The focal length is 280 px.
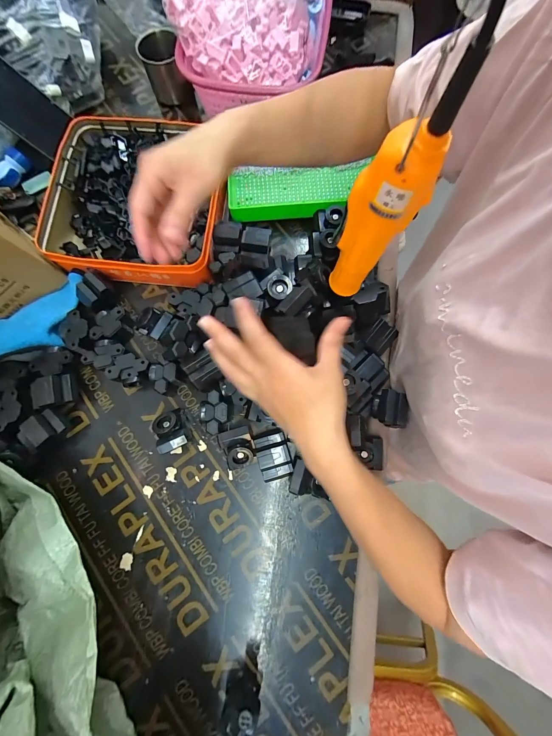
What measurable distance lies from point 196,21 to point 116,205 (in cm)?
28.2

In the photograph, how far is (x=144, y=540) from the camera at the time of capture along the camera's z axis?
368 mm

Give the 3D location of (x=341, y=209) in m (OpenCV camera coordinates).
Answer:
(0.098, -0.237, 0.420)

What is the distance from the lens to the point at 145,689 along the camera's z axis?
33.7 cm

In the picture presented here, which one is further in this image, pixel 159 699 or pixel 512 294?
pixel 159 699

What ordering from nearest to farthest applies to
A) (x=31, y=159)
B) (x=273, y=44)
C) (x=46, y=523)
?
(x=46, y=523) → (x=273, y=44) → (x=31, y=159)

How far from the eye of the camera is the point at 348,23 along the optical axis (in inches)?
21.13

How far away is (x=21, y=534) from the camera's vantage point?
0.313 metres

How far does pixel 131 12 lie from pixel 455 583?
0.893 metres

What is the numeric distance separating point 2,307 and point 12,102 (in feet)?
1.061

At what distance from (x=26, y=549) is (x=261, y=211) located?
520 millimetres

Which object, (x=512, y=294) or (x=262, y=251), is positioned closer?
(x=512, y=294)

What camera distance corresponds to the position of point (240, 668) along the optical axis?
339mm

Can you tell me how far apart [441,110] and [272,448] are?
0.325 meters

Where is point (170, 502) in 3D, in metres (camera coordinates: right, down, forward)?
(-0.141, 0.180, 0.377)

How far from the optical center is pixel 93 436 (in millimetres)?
395

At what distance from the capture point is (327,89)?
0.276 metres

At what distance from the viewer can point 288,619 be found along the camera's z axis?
349 millimetres

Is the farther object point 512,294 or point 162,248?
point 162,248

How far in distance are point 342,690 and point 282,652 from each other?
0.081 metres

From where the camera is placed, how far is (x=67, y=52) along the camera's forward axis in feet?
1.438

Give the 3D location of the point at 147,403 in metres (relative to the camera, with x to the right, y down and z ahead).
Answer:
(-0.184, 0.051, 0.403)

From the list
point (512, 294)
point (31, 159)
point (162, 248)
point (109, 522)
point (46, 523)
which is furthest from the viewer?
point (31, 159)
